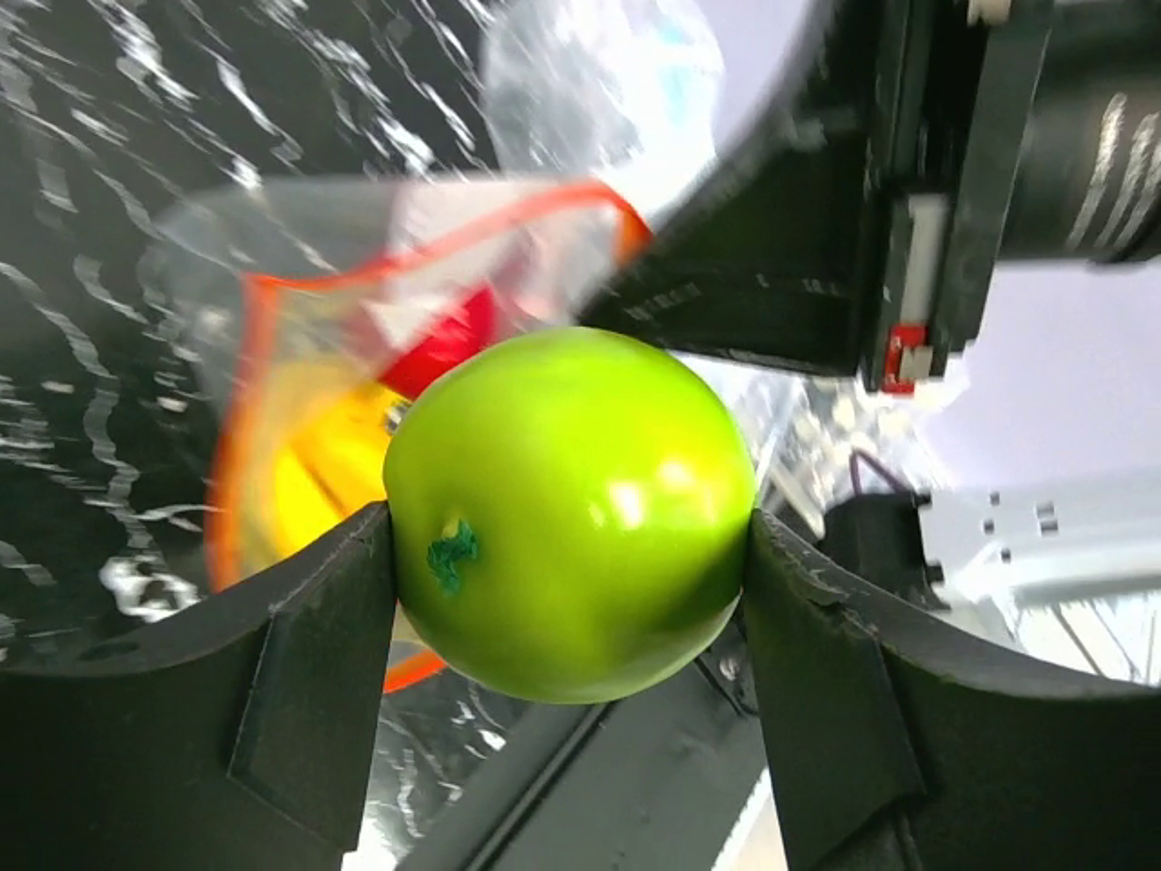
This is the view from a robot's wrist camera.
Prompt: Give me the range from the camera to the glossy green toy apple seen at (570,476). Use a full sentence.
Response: The glossy green toy apple seen at (570,476) is at a depth of 11.8 cm.

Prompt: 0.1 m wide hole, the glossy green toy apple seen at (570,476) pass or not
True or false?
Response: true

